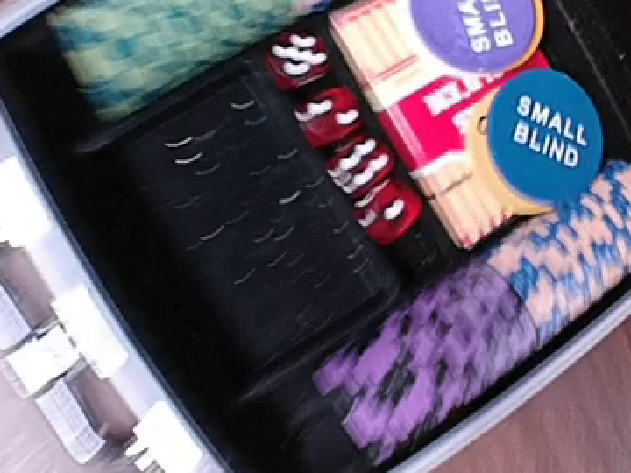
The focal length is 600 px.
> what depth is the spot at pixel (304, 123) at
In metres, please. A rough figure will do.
~0.20 metres
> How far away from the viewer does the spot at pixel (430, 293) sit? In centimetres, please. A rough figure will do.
~20 centimetres
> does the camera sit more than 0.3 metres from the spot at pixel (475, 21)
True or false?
false
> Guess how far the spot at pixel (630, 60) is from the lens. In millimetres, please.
~193 millimetres
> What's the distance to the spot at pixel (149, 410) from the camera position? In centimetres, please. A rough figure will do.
~18 centimetres
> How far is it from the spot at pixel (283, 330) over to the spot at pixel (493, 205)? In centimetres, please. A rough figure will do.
~9 centimetres
